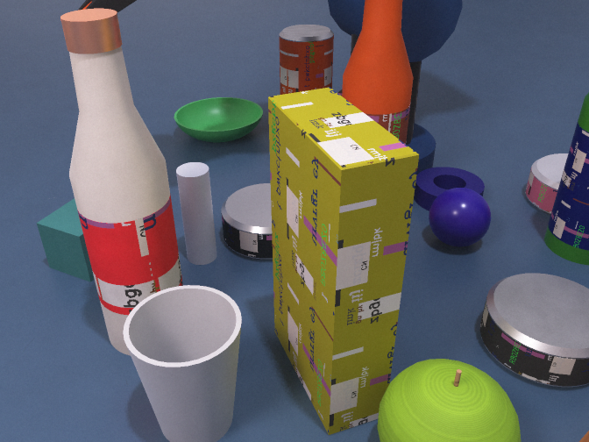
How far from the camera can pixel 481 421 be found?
0.934 ft

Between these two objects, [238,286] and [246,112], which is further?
[246,112]

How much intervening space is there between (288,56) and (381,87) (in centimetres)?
23.9

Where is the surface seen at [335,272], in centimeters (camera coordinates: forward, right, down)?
(28.4, 2.0, 2.5)

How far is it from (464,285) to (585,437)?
160mm

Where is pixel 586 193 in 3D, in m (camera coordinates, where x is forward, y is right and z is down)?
(0.468, 0.234, -0.022)

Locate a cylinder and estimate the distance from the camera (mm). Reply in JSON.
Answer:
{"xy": [197, 212], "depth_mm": 467}

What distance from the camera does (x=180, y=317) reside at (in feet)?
1.150

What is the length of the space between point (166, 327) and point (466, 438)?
7.13 inches

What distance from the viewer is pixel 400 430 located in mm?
294

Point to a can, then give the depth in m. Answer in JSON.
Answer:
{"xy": [549, 329], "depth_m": 0.381}

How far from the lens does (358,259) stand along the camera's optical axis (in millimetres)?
283

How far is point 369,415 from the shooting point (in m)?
0.356

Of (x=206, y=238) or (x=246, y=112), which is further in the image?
(x=246, y=112)

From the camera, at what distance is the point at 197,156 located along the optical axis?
0.676 m

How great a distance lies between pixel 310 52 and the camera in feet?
2.191

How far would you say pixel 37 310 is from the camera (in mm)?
446

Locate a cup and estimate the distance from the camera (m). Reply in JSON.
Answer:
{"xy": [185, 337], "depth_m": 0.357}

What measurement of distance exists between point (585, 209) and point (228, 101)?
0.460m

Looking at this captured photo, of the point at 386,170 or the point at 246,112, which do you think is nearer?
the point at 386,170
